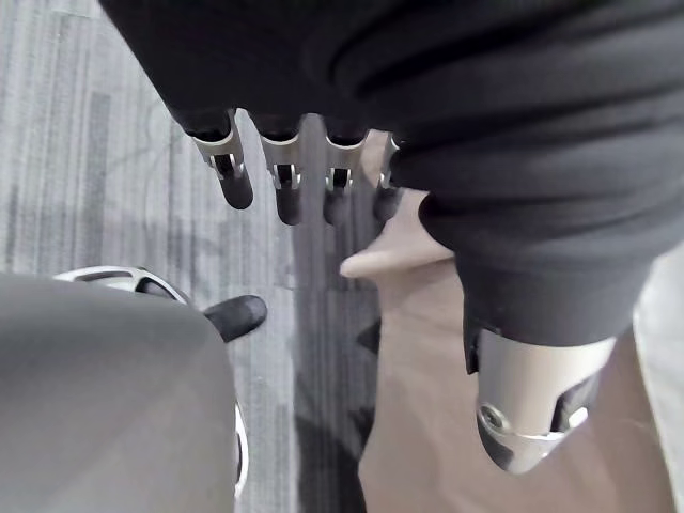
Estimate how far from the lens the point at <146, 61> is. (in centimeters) The camera is 6.9 centimeters from the point at <146, 61>.
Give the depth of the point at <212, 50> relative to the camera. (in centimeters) 6.2 centimeters.
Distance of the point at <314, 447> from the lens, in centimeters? Close to 58.1 centimeters.
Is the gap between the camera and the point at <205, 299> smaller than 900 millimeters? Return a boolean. true
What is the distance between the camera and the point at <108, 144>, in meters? Its depth is about 0.557 meters.
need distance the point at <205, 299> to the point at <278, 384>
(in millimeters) roughly 198 millimeters
